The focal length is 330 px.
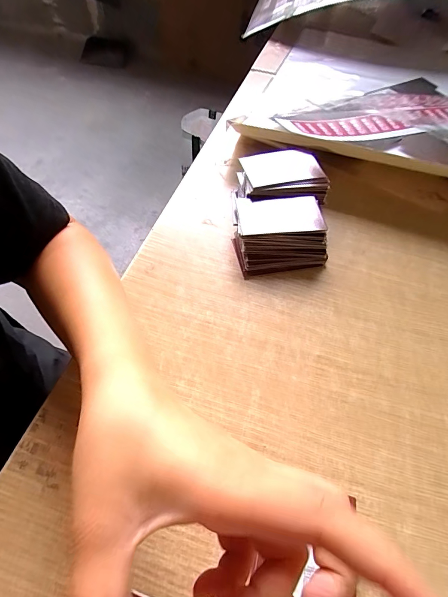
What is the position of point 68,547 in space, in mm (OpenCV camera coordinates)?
(-96, 154, 205)

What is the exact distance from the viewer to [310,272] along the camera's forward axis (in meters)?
0.335

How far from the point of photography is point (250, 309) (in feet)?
1.013

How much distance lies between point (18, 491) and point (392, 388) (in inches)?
11.21

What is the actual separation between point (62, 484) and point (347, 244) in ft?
1.106

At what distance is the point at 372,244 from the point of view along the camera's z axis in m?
0.364

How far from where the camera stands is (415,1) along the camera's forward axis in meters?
0.607

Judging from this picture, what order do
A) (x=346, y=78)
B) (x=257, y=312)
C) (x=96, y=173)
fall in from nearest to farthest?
(x=257, y=312) → (x=346, y=78) → (x=96, y=173)

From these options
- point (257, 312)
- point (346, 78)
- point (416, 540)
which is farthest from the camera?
point (346, 78)

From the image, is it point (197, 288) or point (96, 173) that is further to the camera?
point (96, 173)

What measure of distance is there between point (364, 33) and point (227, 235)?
65.7 cm

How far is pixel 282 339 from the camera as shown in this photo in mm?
292

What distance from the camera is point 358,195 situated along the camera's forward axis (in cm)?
42.5

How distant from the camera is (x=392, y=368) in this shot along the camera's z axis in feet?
0.929

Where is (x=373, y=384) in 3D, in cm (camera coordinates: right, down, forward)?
(12.3, 7.1, 27.4)

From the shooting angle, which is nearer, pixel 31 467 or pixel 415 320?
pixel 31 467

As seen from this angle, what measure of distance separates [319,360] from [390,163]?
11.45 inches

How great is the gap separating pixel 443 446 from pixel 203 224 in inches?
11.47

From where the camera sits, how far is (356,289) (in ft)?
1.073

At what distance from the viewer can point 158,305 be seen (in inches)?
11.98

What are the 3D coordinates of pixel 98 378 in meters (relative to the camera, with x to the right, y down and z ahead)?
(-0.059, 0.038, 0.156)

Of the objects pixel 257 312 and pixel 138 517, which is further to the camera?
pixel 257 312

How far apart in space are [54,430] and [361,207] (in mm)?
417
